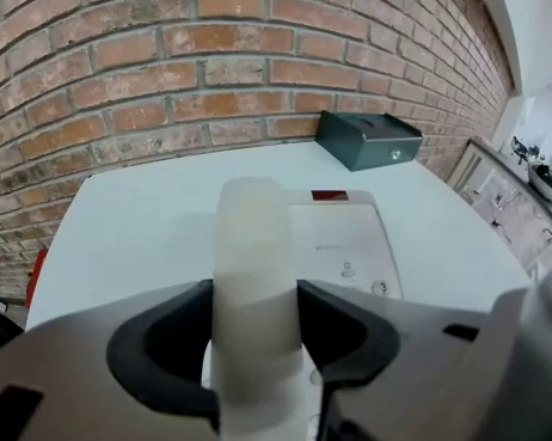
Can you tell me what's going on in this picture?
A gripper holds a pale cylinder-shaped object over a white table with other items on it, in front of a brick wall.

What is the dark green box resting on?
The dark green box is on the white table.

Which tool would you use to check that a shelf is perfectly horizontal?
A spirit level.

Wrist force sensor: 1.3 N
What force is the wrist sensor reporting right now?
The wrist sensor is reporting 1.3 N.

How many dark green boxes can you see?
Just one.

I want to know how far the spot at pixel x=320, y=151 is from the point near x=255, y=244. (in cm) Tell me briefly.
Roughly 35.0 centimeters.

